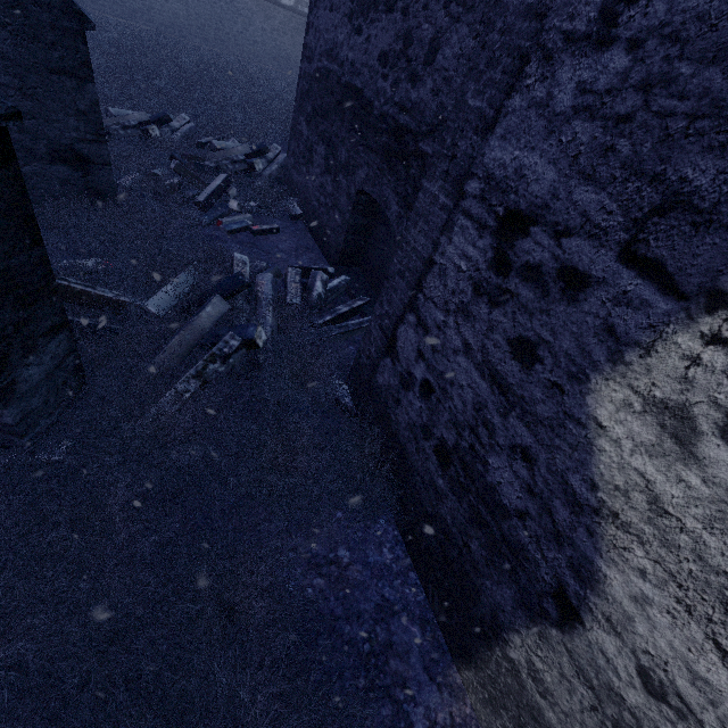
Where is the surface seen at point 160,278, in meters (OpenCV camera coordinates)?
(-2.23, -0.94, 4.00)

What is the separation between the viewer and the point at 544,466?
1.86 m

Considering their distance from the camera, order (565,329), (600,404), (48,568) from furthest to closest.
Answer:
1. (48,568)
2. (565,329)
3. (600,404)

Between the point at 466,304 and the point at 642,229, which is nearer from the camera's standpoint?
the point at 642,229

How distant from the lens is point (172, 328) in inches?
138

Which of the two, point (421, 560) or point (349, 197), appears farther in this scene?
point (349, 197)

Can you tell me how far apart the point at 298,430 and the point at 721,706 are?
285cm

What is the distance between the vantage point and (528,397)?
6.31 ft

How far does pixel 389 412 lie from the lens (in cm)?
319

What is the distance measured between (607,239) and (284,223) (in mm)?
6214

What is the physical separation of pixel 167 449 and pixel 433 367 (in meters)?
2.08

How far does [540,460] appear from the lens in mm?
1872

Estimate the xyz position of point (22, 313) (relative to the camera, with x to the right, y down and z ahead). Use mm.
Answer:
(-1988, -294, 2117)

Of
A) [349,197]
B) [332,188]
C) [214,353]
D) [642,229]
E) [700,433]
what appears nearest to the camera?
[700,433]

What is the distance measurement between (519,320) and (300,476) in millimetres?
2025

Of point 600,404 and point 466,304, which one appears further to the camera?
point 466,304

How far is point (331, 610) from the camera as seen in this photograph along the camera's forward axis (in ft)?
8.39

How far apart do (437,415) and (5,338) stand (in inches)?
105

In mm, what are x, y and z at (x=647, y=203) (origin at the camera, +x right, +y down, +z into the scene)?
(1098, -623, 1408)

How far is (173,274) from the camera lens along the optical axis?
13.4 feet

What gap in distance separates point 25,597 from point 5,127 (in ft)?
7.57

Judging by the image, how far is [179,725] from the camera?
1.77 meters

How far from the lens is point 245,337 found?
11.6 feet
